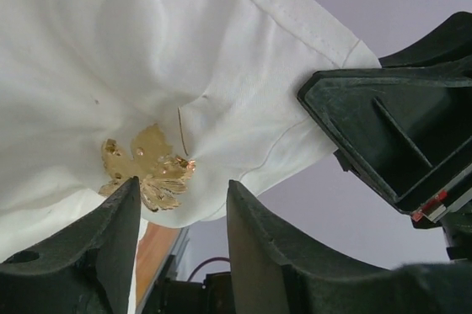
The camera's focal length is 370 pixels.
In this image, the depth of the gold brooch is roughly 0.165 metres.
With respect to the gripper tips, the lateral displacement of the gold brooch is 0.010 metres to the left.
